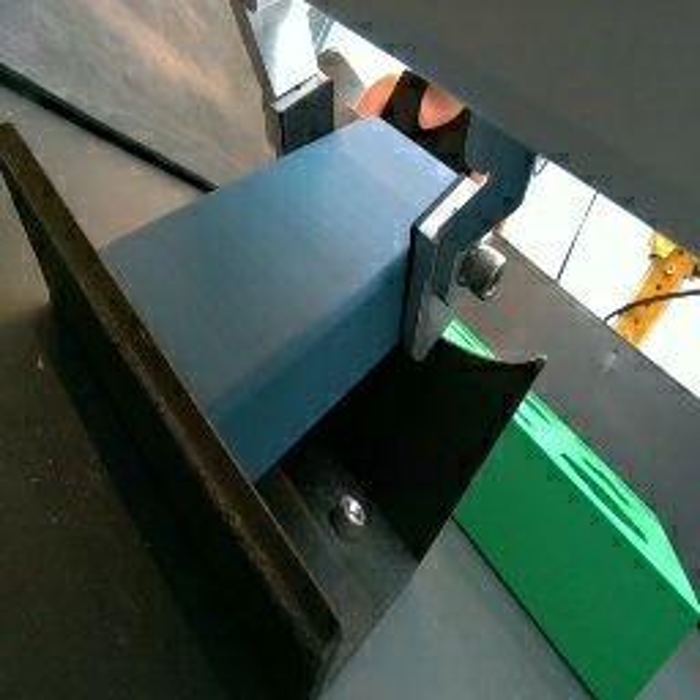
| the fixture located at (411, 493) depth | 15.2 centimetres |
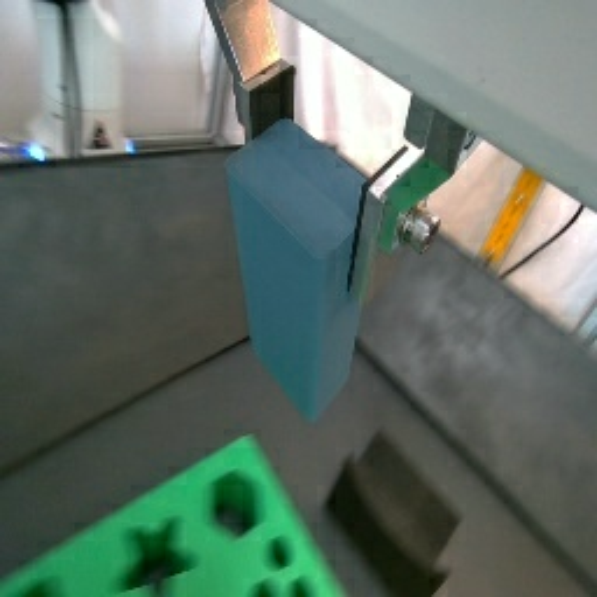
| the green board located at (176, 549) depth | 30.0 centimetres |
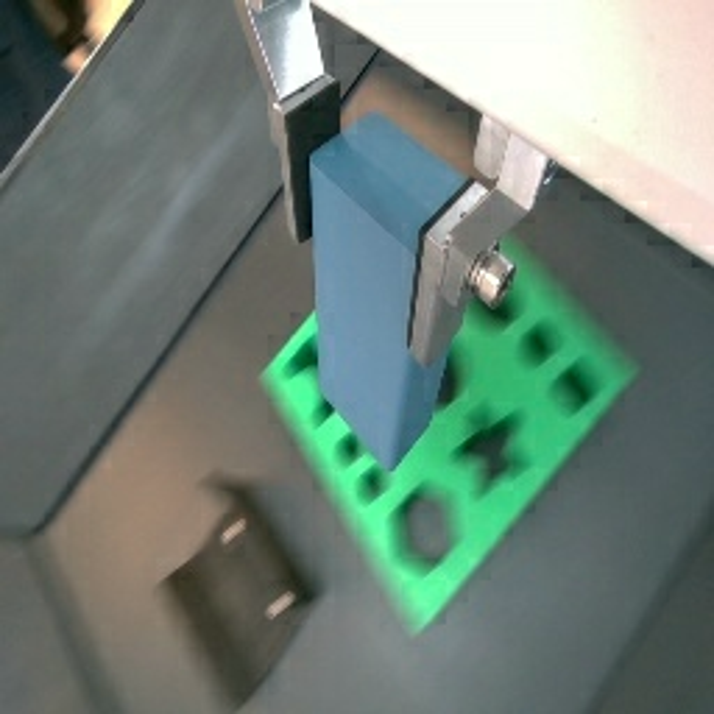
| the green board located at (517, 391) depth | 36.7 centimetres |
